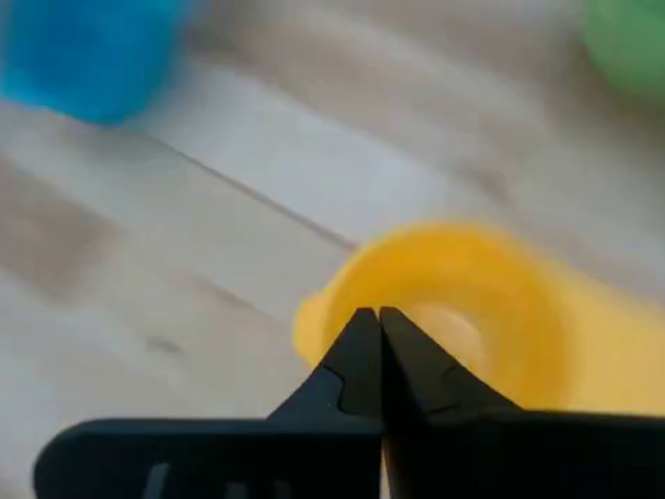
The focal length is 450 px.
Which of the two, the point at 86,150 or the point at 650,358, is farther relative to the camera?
the point at 86,150

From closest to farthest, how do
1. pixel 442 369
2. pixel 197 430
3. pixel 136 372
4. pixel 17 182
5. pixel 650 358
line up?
pixel 197 430
pixel 442 369
pixel 650 358
pixel 136 372
pixel 17 182

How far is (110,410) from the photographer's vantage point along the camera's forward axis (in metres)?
0.20

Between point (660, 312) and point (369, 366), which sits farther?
point (660, 312)

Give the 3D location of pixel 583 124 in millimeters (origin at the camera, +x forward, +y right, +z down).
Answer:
(188, 105, -52)

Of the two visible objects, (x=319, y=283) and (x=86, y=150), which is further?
(x=86, y=150)

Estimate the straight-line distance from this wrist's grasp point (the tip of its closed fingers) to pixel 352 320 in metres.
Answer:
0.01

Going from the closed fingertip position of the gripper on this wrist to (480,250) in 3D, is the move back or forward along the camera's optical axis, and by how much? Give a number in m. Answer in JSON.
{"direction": "forward", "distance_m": 0.064}

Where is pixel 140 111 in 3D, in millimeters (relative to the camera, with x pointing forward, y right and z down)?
(208, -89, -64)

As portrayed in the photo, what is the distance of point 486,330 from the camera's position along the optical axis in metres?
0.18

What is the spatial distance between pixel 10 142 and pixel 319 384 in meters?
0.23

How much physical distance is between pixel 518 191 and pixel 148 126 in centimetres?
17.0

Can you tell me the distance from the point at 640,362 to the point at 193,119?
0.708 ft

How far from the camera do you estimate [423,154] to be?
19.5 cm

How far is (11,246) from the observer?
21.4 centimetres

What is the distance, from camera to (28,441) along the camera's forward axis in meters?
0.20

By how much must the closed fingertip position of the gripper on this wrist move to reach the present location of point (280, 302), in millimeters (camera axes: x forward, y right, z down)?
(85, -32, 4)

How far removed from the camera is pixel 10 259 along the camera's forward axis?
213 millimetres

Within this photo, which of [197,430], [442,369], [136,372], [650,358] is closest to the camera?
[197,430]

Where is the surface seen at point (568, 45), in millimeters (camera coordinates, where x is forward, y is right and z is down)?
(193, 102, -88)

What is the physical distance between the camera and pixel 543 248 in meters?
0.18

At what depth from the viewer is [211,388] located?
19.3 cm

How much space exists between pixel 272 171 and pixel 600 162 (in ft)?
0.46

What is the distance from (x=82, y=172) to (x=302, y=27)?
0.413 feet

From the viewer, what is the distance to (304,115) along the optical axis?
20.4 cm

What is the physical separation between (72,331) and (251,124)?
12.6 centimetres

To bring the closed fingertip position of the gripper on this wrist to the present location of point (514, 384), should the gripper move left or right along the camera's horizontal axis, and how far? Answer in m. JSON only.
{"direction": "right", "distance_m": 0.062}
